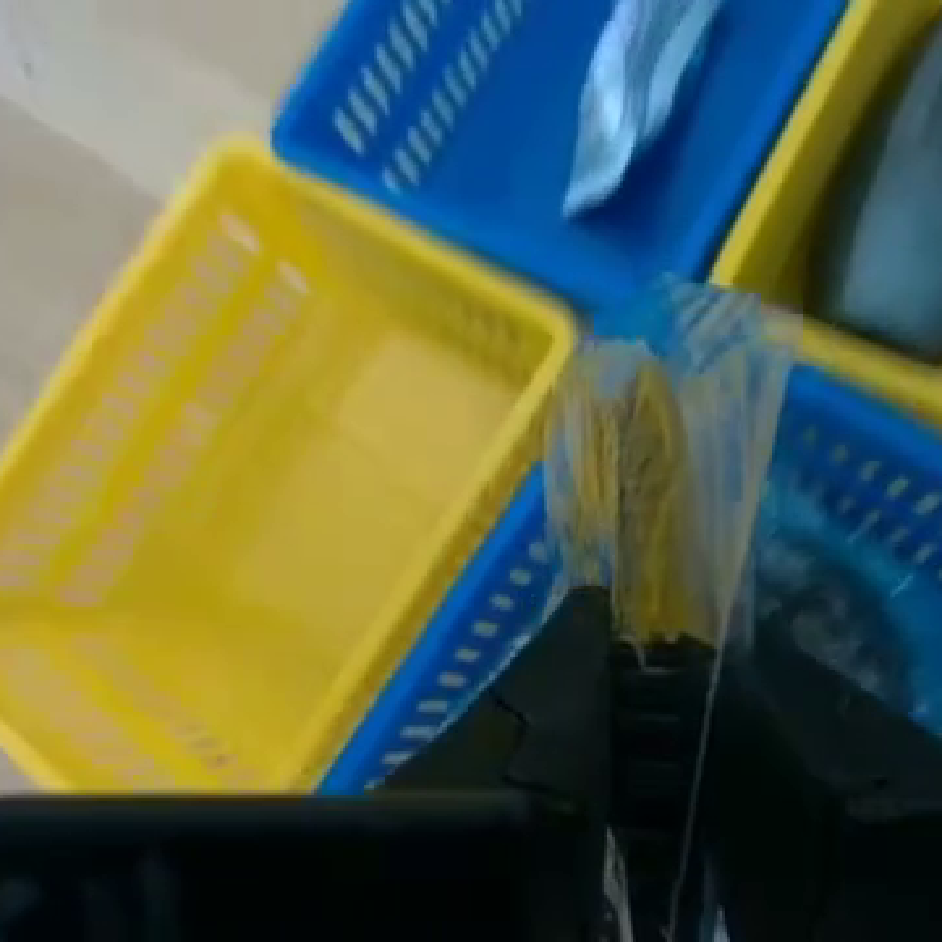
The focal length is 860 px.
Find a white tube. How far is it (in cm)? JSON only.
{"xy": [637, 74], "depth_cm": 23.3}
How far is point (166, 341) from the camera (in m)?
0.227
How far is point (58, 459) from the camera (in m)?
0.221
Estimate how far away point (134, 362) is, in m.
0.224
